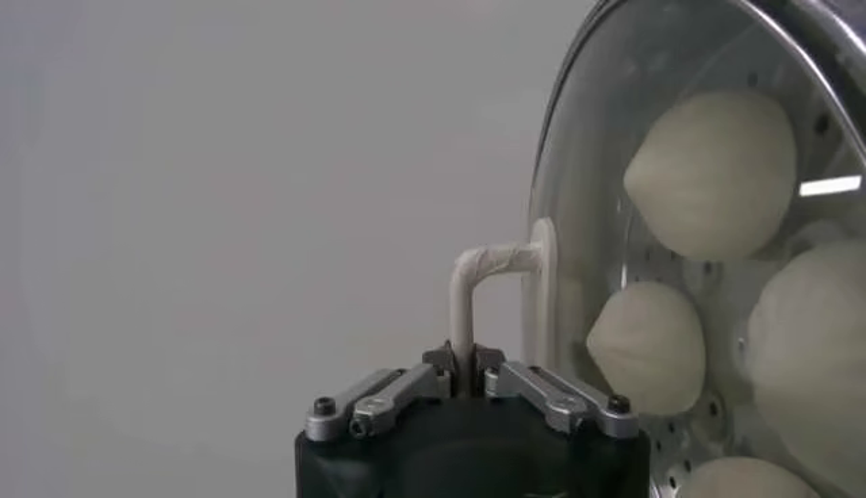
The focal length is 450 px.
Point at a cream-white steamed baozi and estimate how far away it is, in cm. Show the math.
Position in the image: (644, 340)
Edge pixels: (608, 380), (698, 320)
Span in the image = sqrt((698 - 608)**2 + (380 - 320)**2) = 108 px
Actual span ~ 6.3 cm
Distance = focal length * actual span / span in the image = 450 * 6.3 / 108 = 26.2 cm
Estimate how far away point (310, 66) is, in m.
0.534
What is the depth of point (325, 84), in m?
0.534
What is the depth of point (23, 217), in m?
0.483
